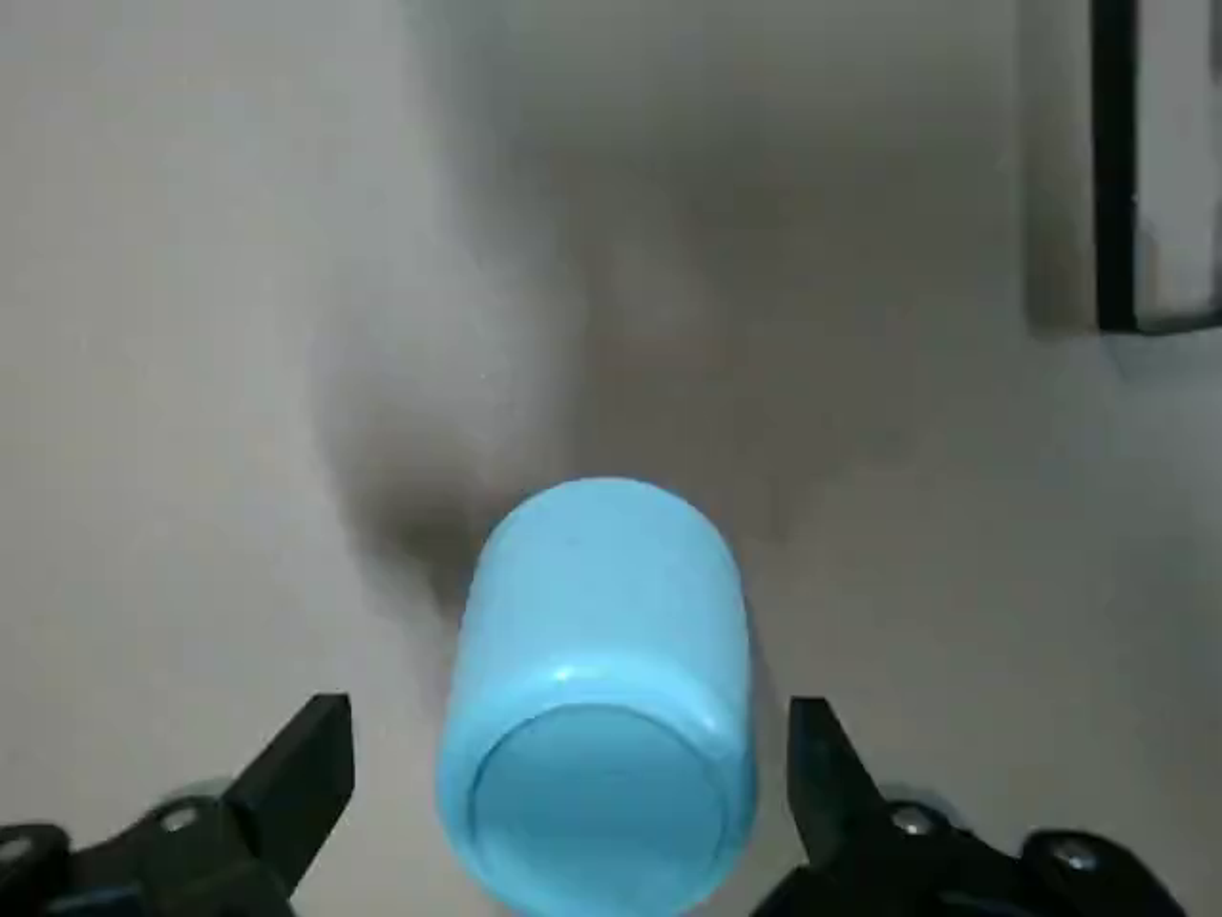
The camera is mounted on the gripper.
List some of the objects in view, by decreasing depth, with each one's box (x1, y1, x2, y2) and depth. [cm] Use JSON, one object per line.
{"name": "black rectangular frame", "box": [1090, 0, 1222, 336], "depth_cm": 17.2}
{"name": "light blue cup", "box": [437, 480, 756, 917], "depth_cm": 12.1}

